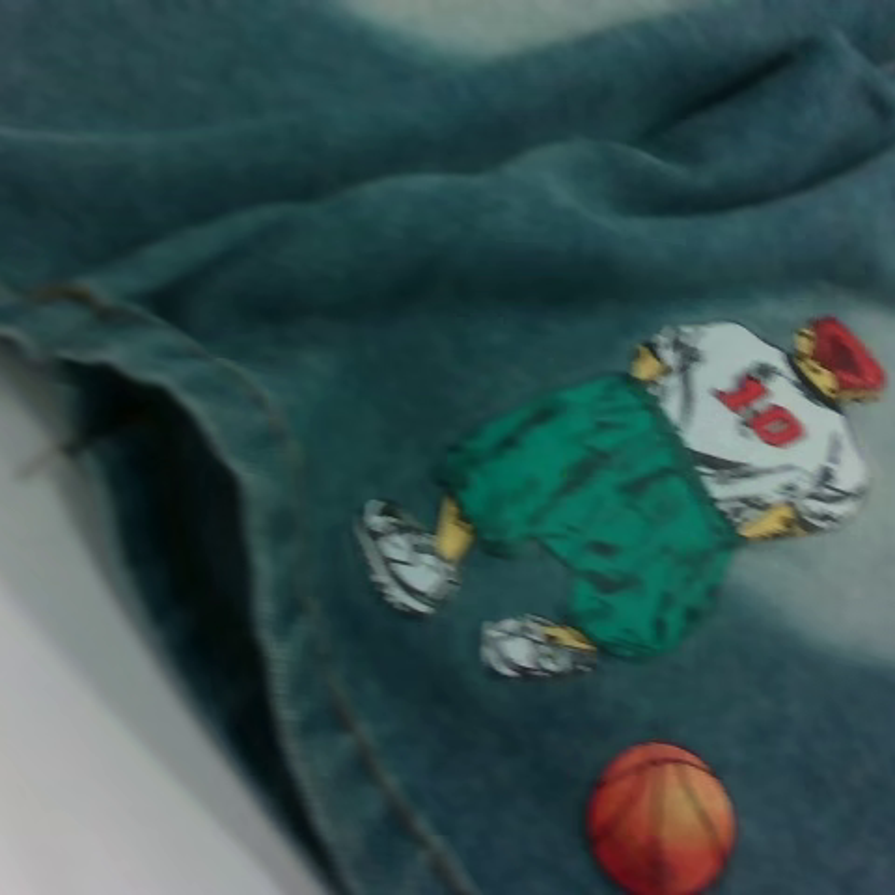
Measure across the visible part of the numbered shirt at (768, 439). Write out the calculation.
True size ~ 5.3 cm
Opposite edges: (704, 326), (817, 527)
Apparent size = sqrt((817 - 704)**2 + (527 - 326)**2) = 231 px
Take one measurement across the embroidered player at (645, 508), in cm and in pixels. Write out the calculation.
True size ~ 5.5 cm
Opposite edges: (579, 385), (703, 615)
Apparent size = sqrt((703 - 579)**2 + (615 - 385)**2) = 261 px
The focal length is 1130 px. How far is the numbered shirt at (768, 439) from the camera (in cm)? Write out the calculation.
Depth = focal length * true size / apparent size = 1130 * 5.3 / 231 = 25.9 cm
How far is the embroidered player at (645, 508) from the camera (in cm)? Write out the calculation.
Depth = focal length * true size / apparent size = 1130 * 5.5 / 261 = 23.8 cm
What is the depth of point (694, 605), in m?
0.236
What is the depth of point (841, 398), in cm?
28.0
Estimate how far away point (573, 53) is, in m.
0.276
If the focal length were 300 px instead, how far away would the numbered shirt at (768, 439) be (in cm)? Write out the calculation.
Depth = focal length * true size / apparent size = 300 * 5.3 / 231 = 6.9 cm
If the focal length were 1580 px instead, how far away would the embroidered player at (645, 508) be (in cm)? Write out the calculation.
Depth = focal length * true size / apparent size = 1580 * 5.5 / 261 = 33.3 cm
